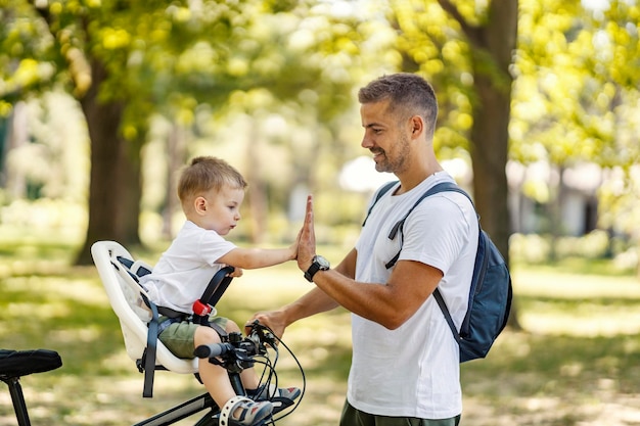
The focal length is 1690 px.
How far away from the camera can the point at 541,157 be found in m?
28.8

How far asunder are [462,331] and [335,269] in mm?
767

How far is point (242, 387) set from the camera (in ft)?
19.5

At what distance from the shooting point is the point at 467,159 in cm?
2918

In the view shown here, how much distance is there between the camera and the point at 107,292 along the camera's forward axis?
565cm

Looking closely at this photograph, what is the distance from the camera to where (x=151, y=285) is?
19.6ft

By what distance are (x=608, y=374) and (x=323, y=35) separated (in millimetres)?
8212

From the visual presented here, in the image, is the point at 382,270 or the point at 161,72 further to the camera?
the point at 161,72

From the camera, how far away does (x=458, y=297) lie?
583 cm

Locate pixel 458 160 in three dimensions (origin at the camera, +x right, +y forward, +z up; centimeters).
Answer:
(227, 2765, 85)

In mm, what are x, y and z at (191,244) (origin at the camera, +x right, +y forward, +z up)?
(-453, 5971, -112)

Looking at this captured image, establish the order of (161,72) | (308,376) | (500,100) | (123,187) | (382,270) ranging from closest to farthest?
(382,270), (308,376), (500,100), (161,72), (123,187)

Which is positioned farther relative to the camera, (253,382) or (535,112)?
(535,112)

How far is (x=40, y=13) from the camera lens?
31.4 metres

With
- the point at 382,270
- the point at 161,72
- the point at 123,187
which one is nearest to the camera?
the point at 382,270

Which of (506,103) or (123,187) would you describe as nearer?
(506,103)

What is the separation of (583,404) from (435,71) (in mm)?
7618

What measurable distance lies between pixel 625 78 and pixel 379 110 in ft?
55.0

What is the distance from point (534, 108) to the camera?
28.6 meters

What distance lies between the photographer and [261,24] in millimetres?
40918

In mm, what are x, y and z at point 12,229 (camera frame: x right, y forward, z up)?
(-11888, 65375, -633)

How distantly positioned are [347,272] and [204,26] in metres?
16.5

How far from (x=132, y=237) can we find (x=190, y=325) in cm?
4031
